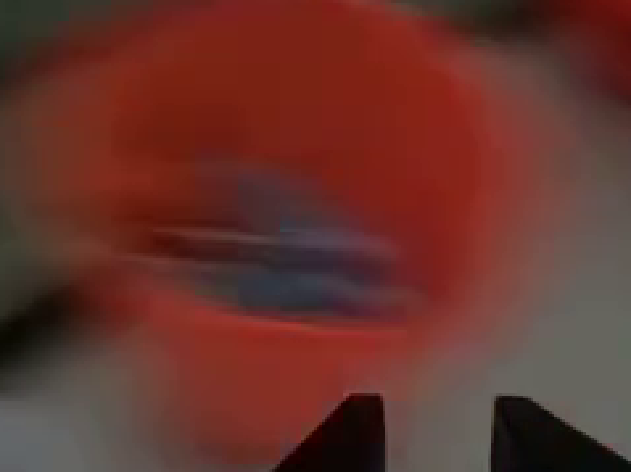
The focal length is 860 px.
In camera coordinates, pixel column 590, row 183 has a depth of 16.5 inches.
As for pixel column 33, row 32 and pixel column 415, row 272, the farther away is pixel column 33, row 32.
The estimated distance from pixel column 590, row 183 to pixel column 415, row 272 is 5.5 inches.
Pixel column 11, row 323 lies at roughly 13.1 inches from the camera.
